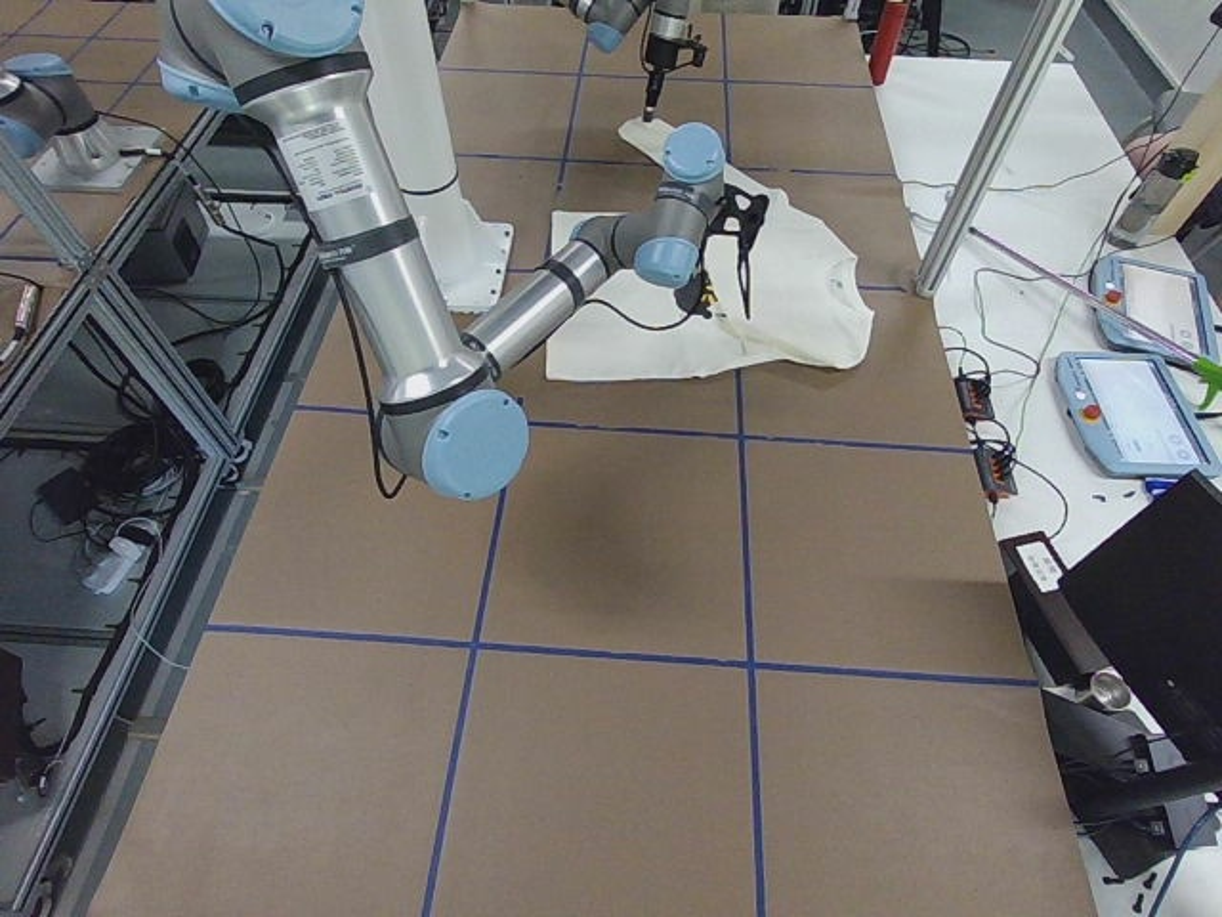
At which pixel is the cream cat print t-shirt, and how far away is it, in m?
(808, 302), 1.436 m
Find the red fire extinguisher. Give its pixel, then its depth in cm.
(888, 33), 200.3 cm
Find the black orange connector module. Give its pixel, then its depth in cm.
(974, 396), 137.9 cm
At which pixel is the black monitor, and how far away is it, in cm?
(1146, 602), 87.7 cm
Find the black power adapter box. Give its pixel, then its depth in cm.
(168, 255), 242.6 cm
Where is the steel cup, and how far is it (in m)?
(1106, 686), 1.070 m
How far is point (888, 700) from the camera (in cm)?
98.0
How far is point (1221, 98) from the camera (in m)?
1.484
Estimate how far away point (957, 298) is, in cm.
158.6
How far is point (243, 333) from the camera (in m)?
2.358
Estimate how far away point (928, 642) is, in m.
1.027
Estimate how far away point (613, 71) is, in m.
1.958
